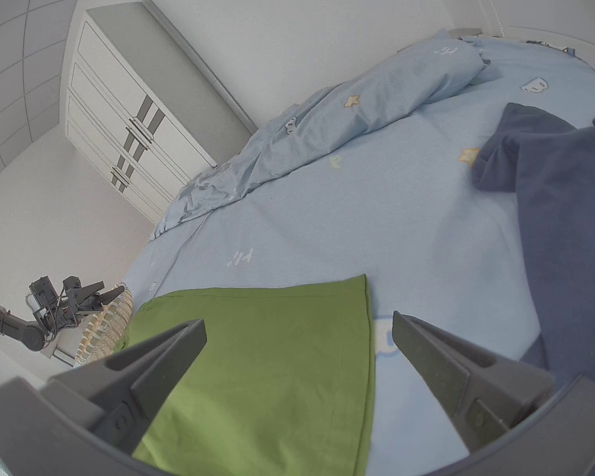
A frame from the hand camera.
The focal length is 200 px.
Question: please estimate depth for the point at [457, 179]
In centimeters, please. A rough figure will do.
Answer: 16 centimeters

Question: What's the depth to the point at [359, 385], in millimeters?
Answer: 115 millimeters

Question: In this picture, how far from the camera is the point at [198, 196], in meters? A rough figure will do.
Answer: 0.69 meters

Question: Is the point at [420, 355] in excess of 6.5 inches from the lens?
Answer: No

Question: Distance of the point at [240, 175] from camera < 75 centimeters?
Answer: Yes

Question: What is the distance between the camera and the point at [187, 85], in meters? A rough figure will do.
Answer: 1.05 meters

